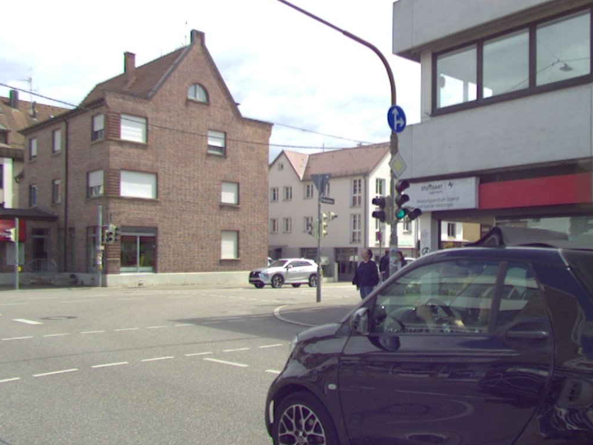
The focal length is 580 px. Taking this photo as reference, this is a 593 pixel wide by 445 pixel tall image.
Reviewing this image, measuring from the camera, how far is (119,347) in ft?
34.0

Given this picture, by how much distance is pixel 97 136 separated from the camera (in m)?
33.4

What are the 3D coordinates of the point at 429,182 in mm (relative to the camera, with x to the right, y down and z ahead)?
(3768, -1097, 16312)

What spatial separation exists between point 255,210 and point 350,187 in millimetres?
9707

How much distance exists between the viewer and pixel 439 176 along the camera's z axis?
16118mm

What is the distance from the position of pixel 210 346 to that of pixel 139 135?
24.8m

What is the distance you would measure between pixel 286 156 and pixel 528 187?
37490mm

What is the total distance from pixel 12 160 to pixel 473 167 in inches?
1777

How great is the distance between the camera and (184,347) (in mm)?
10332

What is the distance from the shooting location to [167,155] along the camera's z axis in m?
34.0

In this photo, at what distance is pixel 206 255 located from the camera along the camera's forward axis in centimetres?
3536

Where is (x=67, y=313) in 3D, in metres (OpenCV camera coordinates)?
(-6.51, 2.56, 17.61)

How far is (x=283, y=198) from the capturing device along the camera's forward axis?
5040 cm

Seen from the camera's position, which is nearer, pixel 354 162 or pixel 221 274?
pixel 221 274

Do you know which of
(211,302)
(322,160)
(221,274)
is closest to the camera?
(211,302)

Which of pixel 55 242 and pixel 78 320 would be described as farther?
pixel 55 242

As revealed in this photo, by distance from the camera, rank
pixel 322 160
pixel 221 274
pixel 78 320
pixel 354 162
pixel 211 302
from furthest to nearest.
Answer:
pixel 322 160 → pixel 354 162 → pixel 221 274 → pixel 211 302 → pixel 78 320

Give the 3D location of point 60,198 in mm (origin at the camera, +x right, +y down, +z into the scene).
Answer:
(-13798, -1324, 36398)

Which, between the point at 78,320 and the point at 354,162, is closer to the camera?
the point at 78,320

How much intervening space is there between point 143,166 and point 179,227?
152 inches

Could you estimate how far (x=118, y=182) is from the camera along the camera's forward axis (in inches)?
1266

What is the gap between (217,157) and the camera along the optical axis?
3622cm

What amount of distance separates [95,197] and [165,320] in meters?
19.7
